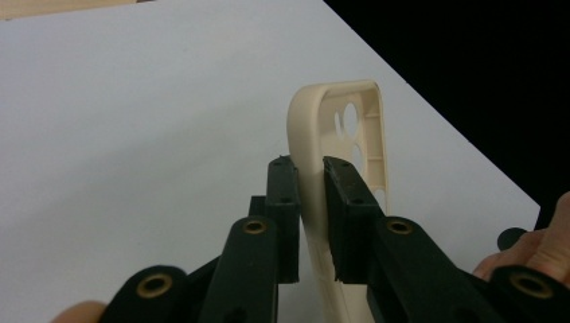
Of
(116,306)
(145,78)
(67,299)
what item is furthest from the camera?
(145,78)

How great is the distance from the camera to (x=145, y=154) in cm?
24.1

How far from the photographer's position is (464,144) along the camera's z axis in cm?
40.7

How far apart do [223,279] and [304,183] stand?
5.4 centimetres

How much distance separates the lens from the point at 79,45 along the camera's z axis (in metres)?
0.269

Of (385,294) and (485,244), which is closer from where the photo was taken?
(385,294)

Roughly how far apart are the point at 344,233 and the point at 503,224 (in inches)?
15.00

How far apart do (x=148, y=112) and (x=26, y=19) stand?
0.458 ft

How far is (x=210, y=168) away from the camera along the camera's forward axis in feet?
0.838

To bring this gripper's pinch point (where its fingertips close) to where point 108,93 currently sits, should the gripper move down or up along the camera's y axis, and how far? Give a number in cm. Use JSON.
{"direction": "up", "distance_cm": 6.8}

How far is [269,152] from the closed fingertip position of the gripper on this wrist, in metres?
0.176

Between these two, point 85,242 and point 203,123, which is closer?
point 85,242

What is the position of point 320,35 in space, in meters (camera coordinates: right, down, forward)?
(0.051, -0.181, 0.418)

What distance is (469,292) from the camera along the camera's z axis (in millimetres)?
51

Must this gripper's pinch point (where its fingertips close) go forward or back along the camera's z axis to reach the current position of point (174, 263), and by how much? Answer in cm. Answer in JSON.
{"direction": "forward", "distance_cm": 9.4}

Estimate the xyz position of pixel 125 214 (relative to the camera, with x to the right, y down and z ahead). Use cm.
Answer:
(-11.6, 3.9, 21.2)

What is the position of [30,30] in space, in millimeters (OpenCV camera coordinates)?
(-227, -117, 259)

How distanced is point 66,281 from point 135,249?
0.135 feet

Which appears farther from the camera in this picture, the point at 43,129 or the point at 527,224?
the point at 527,224

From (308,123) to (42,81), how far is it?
0.258m

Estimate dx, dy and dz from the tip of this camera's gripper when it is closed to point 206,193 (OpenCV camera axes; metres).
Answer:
(-0.075, 0.019, 0.129)

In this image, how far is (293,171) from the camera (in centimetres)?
9.8

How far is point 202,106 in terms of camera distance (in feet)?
0.935

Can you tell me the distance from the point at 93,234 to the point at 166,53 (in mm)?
193

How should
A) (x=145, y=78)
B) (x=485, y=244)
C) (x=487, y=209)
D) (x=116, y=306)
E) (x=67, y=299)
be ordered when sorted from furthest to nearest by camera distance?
(x=487, y=209), (x=485, y=244), (x=145, y=78), (x=67, y=299), (x=116, y=306)

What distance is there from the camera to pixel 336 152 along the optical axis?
148mm

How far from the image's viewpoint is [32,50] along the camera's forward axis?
0.250m
